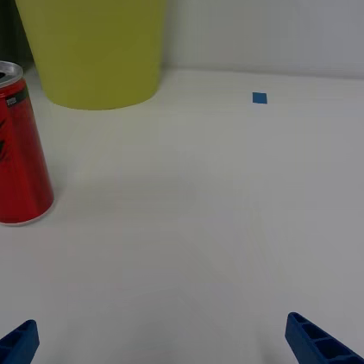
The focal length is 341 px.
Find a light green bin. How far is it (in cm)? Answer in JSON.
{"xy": [87, 21], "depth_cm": 34.7}
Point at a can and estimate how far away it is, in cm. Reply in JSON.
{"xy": [1, 152], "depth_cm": 21.3}
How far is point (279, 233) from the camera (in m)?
0.255
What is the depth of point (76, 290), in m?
0.212
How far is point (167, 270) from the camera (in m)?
0.226
